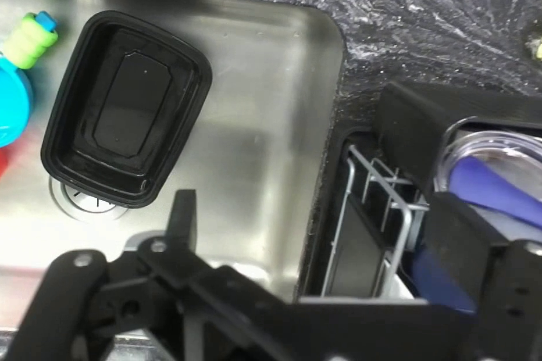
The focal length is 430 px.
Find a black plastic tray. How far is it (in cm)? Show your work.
Location: (139, 75)
Edge pixels: (61, 84), (187, 137)
Size in the image = sqrt((187 - 61)^2 + (137 - 84)^2) = 137 px
Physical size ≈ 15.8 cm
Depth = focal length * physical size / size in the image = 430 * 15.8 / 137 = 49.6 cm
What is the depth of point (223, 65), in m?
0.53
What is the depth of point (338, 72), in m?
0.40
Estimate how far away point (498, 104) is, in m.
0.31
